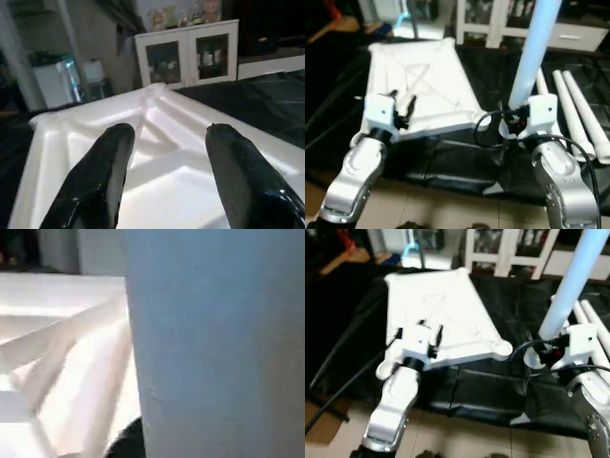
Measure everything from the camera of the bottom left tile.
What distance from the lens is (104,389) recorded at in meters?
0.402

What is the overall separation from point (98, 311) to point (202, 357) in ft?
1.727

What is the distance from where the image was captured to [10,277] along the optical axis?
65.1cm

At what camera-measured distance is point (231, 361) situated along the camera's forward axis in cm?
5.0

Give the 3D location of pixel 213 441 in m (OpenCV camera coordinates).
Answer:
(0.009, 0.014, 0.054)

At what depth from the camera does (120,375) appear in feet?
1.396

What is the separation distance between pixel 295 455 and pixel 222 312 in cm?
2.3

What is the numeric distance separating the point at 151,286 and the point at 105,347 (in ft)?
1.465

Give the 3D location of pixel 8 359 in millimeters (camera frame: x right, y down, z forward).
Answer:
(-153, 18, 457)

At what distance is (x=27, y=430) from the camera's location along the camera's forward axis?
34.8cm

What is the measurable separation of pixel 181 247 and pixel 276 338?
0.051ft

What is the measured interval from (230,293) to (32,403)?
0.354 meters

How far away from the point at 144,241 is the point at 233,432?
0.028 meters

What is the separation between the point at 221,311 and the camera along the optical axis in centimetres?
4.8

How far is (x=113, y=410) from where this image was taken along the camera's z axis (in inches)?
14.34

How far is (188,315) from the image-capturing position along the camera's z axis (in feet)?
0.166

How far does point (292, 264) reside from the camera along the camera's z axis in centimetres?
4.4

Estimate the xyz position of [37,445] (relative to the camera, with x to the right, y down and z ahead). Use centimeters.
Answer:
(-9.1, 8.2, 32.7)
